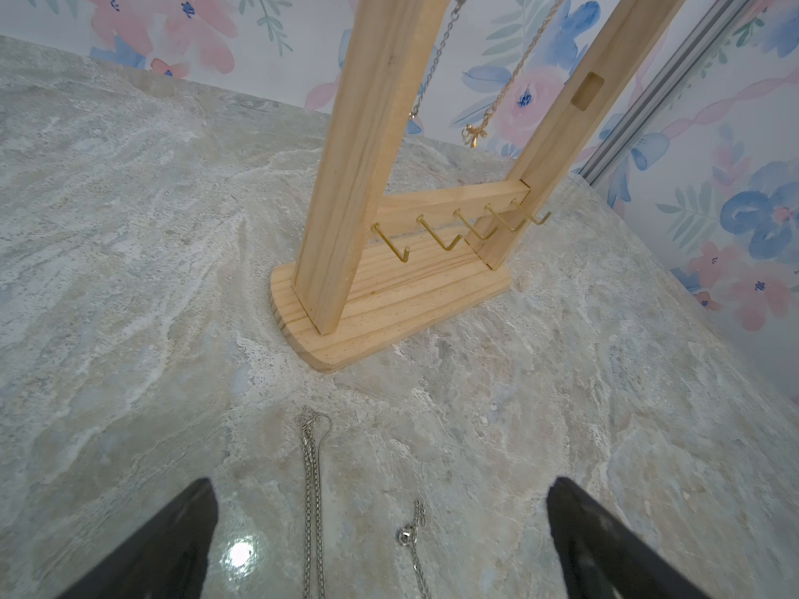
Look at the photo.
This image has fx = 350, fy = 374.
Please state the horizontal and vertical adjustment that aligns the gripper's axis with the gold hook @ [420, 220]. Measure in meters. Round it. 0.03 right, then 0.02 up
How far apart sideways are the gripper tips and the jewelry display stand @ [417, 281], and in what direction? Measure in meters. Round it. 0.03 right
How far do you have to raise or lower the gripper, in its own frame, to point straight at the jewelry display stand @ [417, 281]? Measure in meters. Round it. 0.04 down
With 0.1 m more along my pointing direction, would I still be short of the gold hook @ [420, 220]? yep
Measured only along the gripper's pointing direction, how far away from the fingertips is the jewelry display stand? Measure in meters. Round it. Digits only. 0.22
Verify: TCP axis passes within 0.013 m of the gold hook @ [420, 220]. nope
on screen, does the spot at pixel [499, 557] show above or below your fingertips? below
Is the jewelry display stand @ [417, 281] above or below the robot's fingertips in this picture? above
